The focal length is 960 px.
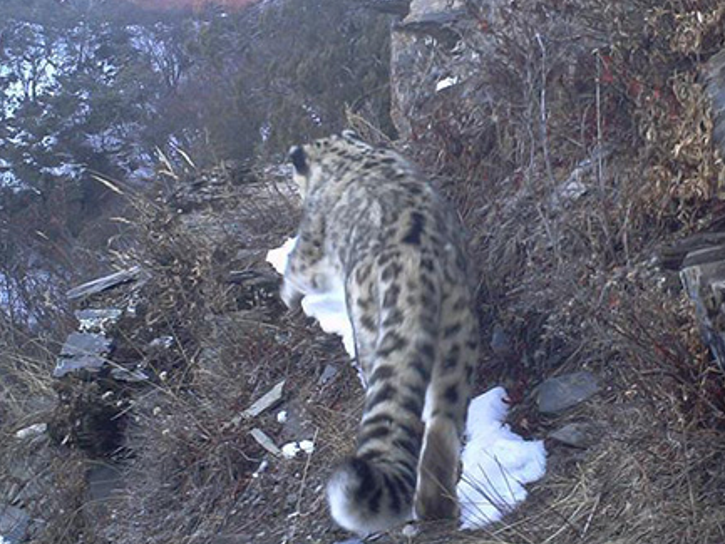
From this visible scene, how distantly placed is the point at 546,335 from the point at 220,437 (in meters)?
2.37

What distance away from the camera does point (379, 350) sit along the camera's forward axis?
5268 millimetres

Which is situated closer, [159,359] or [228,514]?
[228,514]

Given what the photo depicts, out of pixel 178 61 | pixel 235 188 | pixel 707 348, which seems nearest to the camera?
pixel 707 348

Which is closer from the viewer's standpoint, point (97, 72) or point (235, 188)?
point (235, 188)

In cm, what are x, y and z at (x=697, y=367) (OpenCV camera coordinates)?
(153, 44, 430)

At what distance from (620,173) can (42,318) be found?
22.6ft

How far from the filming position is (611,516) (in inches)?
167

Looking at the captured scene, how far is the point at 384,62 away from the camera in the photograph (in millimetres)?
13914

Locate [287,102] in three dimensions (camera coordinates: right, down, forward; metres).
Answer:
(-1.09, -2.47, 14.04)

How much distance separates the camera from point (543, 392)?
5.54 meters

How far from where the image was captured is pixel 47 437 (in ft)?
26.9

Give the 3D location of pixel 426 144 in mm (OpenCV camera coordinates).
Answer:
(554, -1108, 8282)

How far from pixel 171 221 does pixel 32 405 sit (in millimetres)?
2170

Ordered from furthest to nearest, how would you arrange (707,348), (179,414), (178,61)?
1. (178,61)
2. (179,414)
3. (707,348)

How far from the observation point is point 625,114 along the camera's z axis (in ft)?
21.5

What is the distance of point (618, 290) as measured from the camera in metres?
5.15

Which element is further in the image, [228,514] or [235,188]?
[235,188]

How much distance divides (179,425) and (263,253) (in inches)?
74.7

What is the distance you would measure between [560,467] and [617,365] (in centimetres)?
61

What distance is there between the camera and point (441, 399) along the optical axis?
525 cm

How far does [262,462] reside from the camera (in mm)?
6413

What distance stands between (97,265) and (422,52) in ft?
14.8
